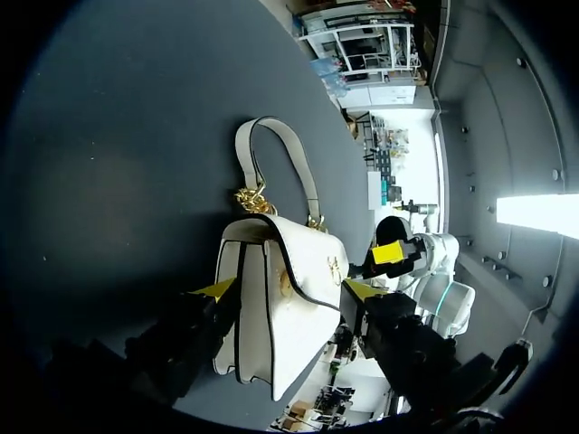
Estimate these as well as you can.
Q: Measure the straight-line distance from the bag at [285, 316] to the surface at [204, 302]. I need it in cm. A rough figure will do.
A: 5
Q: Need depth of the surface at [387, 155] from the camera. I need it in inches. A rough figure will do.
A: 184
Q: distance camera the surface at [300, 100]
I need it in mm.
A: 266
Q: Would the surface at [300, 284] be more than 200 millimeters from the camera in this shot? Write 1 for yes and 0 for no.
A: 0
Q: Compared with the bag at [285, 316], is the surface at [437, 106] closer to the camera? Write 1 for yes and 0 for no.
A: 0
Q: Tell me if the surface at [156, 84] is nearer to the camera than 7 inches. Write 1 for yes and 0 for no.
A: 1
